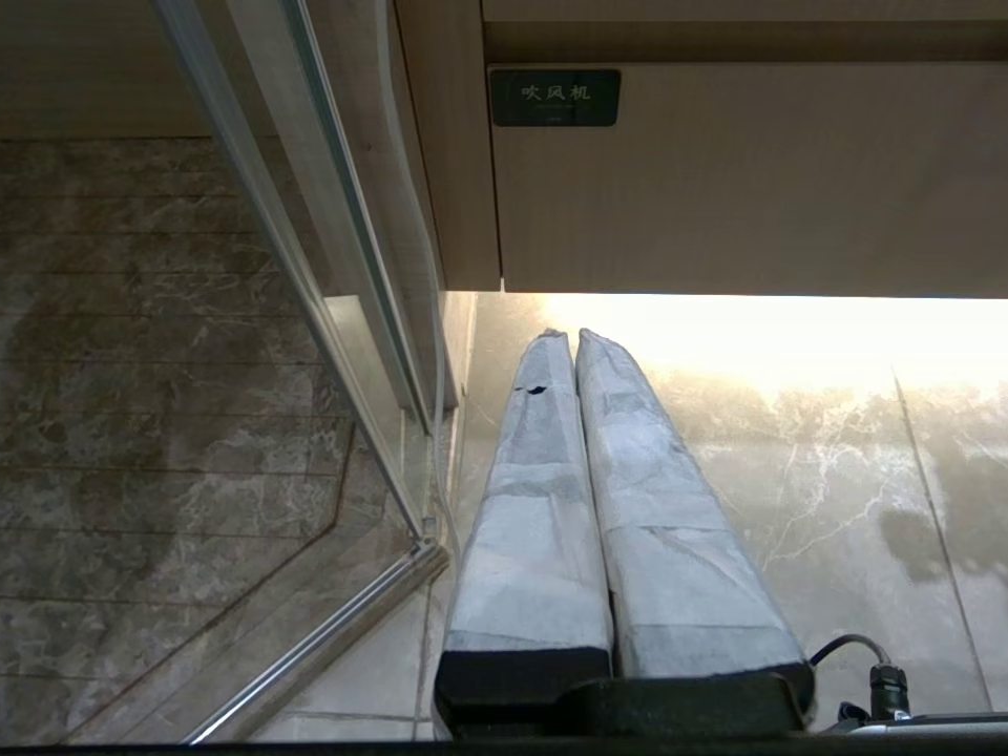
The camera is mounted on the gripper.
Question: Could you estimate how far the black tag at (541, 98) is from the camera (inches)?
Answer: roughly 21.7 in

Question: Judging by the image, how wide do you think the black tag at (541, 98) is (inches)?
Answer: roughly 1.7 in

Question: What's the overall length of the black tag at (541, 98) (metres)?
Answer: roughly 0.101 m

